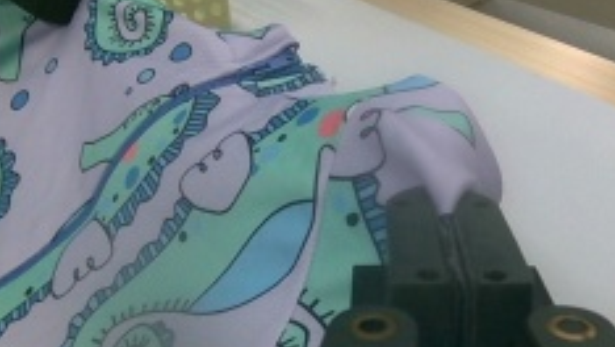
hey which is further back, the point at (135, 32) or the point at (237, 195) point at (135, 32)
Camera distance of the point at (103, 132), in centimeters? 21.6
distance the point at (103, 132) and the point at (369, 198)
Use centimeters. 11.9
How far off is the point at (592, 343) from whoever took this picture, in centimeters? 6.4
closest to cam between the point at (303, 148) and the point at (59, 232)? point at (303, 148)
I'd like the distance from the camera to the point at (369, 198). Use centimeters. 13.6
